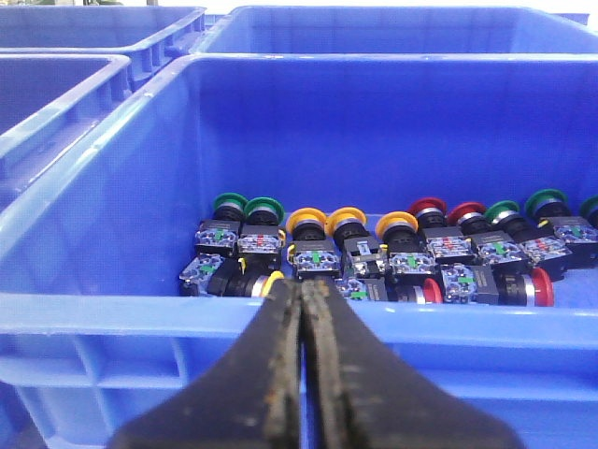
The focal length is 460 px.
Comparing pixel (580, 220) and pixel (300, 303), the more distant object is pixel (580, 220).
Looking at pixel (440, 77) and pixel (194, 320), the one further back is pixel (440, 77).
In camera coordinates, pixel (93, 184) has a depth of 225 mm.
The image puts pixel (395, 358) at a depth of 76 mm.
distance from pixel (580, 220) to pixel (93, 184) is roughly 393 mm
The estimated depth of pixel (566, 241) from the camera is 387 mm.
